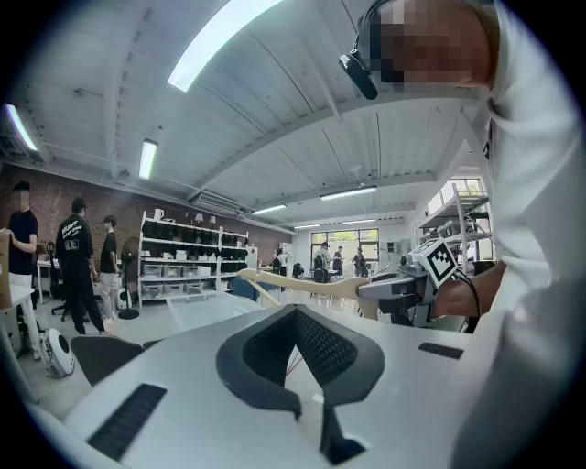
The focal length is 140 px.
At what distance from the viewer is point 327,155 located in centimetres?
213.1

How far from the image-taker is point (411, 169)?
2166mm

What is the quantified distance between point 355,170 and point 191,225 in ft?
12.547

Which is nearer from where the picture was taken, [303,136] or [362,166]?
[303,136]

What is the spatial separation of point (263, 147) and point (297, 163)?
0.827 metres

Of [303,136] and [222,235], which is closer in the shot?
[303,136]

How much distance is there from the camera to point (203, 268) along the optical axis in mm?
3179

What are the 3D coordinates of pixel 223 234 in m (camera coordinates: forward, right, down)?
(3.851, -2.041, -0.014)

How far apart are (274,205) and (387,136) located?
2995 millimetres

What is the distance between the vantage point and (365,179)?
2.795 metres

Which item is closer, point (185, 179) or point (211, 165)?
point (211, 165)

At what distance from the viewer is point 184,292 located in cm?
272.3

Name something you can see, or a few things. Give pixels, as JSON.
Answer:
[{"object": "hanger", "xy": [302, 287]}]

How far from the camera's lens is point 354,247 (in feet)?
16.945

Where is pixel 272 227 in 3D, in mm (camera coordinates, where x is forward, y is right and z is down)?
(5795, -862, -331)

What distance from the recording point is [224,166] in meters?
2.242

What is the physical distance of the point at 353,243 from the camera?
5.181 m

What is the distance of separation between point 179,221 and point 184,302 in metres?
3.604
